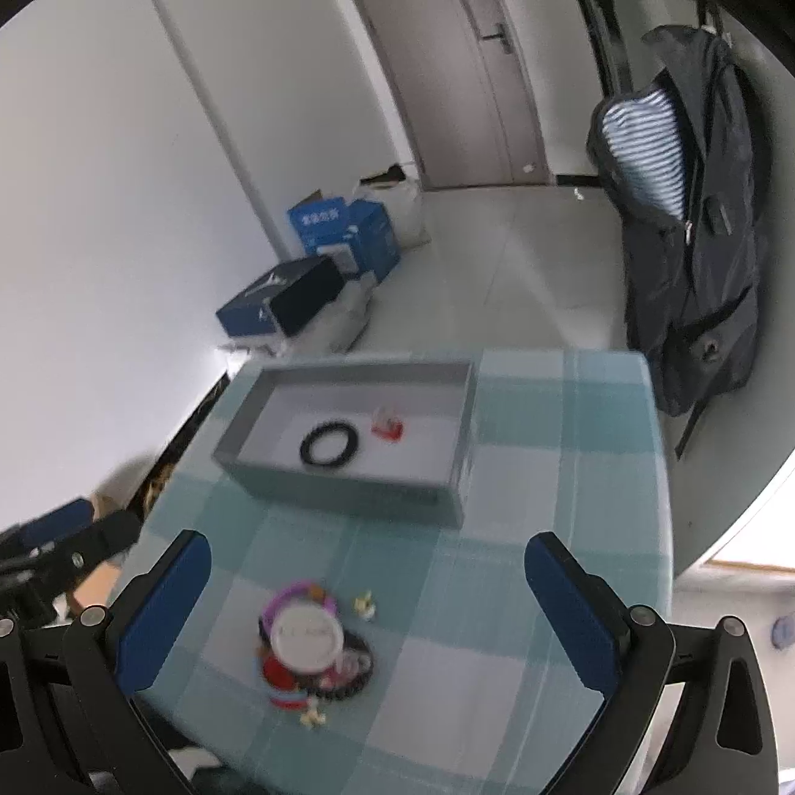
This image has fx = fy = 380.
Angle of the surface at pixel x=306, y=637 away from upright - 65 degrees
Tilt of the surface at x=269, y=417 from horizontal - 84 degrees
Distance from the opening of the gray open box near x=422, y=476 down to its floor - 60 millimetres
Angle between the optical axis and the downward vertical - 47 degrees
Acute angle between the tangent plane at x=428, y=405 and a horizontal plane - 85 degrees
